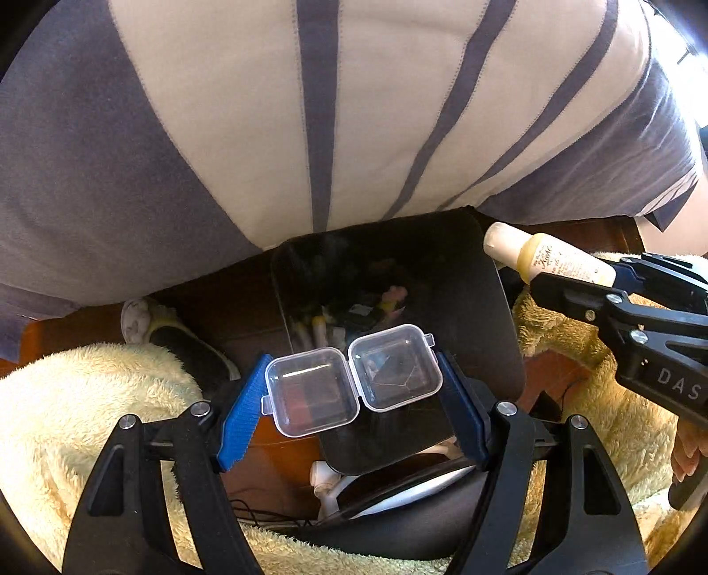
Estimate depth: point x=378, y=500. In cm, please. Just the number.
22
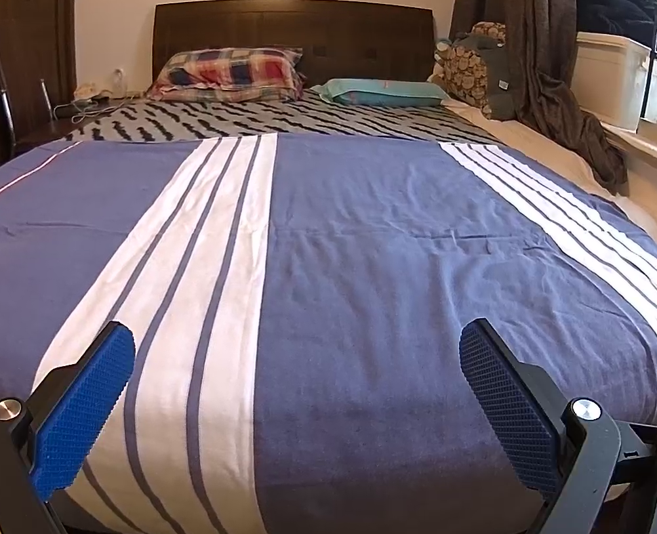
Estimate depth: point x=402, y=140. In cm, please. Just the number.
105
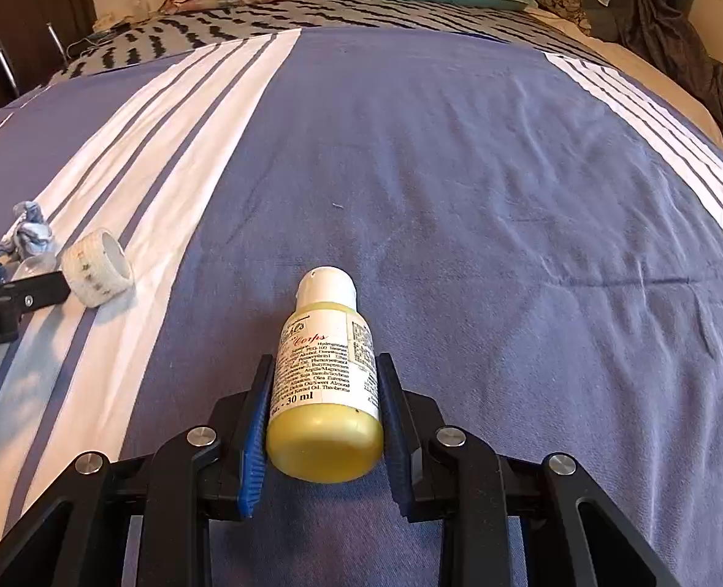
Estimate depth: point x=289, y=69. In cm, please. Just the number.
38
